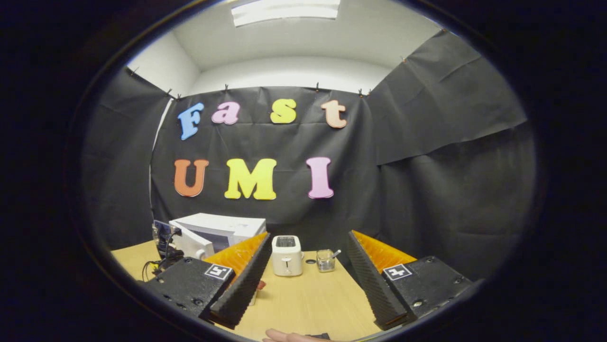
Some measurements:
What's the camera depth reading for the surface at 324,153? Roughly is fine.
Roughly 102 cm.
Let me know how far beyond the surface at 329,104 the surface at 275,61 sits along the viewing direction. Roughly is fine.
29 cm, approximately.
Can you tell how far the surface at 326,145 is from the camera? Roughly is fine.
104 cm, roughly.
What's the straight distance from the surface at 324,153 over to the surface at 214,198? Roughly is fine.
Close to 83 cm.
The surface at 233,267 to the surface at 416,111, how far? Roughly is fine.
Straight line: 94 cm.
